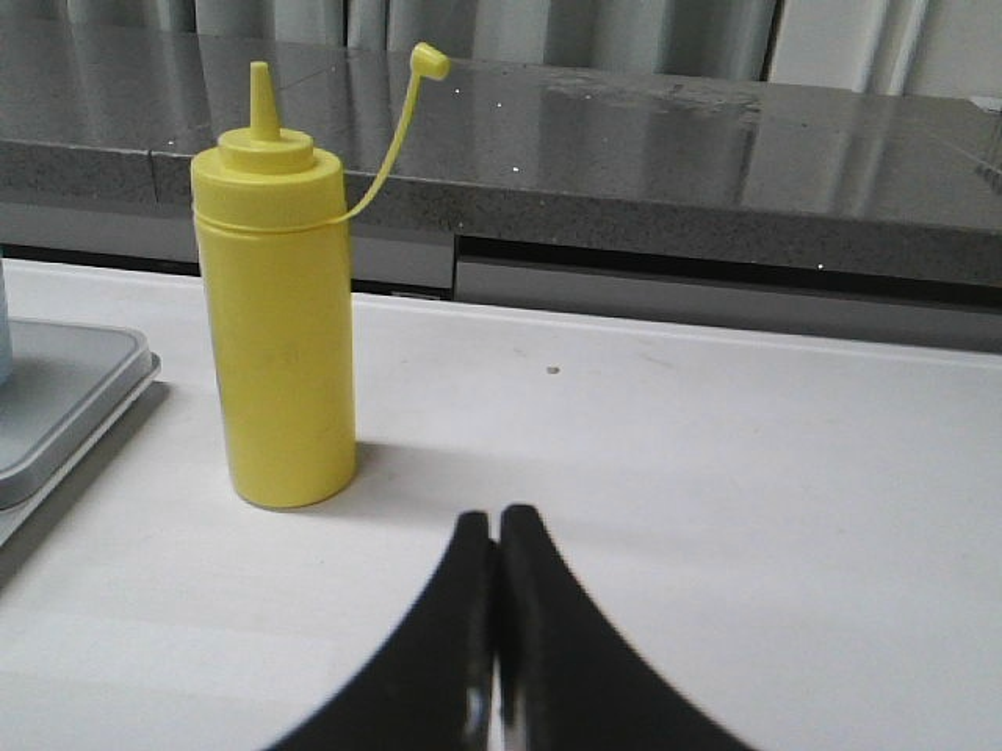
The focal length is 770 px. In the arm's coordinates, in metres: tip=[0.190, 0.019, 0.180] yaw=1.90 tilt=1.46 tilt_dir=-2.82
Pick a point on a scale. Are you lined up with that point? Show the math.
Scale: at (79, 376)
Going straight down, the gripper lands: below the picture
Error right in the picture ≈ -0.215 m
Error up in the picture ≈ 0.262 m
Picture right, in the arm's axes = (cos(yaw), sin(yaw)) = (cos(1.90), sin(1.90)) = (-0.323, 0.946)
Picture up, in the arm's axes = (-sin(yaw), cos(yaw)) = (-0.946, -0.323)
Move = error right × picture right + error up × picture up = -0.215 × (-0.323, 0.946) + 0.262 × (-0.946, -0.323) = (-0.178, -0.288) m
Goal = tip + move = (0.190, 0.019) + (-0.178, -0.288) = (0.012, -0.269) m
Distance to move = √((-0.178)² + (-0.288)²) = 0.339 m
Lined up (within 0.02 m)? 0.339 ≥ 0.02, so no
